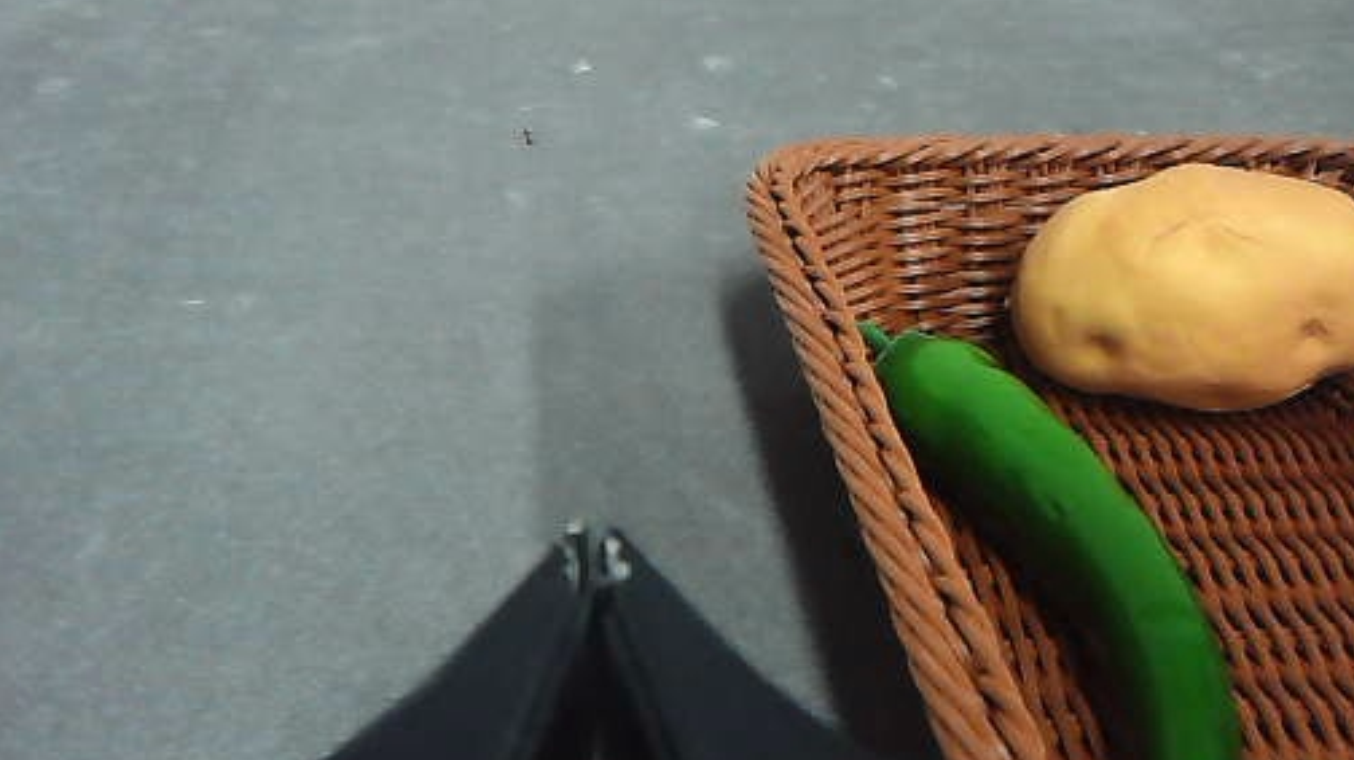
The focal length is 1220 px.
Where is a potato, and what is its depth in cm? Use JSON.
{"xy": [1210, 288], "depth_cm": 29.8}
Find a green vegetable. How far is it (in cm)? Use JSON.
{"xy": [1019, 471], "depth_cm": 26.8}
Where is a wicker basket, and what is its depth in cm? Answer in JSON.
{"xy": [1293, 508], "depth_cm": 29.9}
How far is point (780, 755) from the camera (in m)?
0.085
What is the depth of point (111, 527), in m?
0.305
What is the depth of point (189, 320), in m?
0.384
